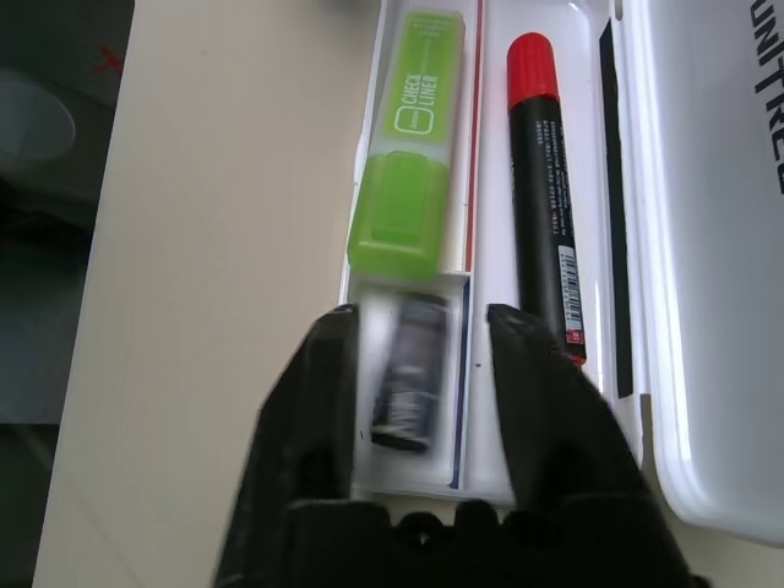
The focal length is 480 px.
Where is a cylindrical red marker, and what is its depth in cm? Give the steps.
Pixel: (548, 281)
Edge pixels: (513, 203), (568, 197)
Apparent size = sqrt((568 - 513)^2 + (203 - 197)^2) = 55 px
Actual size: about 1.7 cm
Depth = focal length * actual size / apparent size = 480 * 1.7 / 55 = 14.8 cm
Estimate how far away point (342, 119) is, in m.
0.176
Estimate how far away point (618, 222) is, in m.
0.155
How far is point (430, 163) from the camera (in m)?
0.144
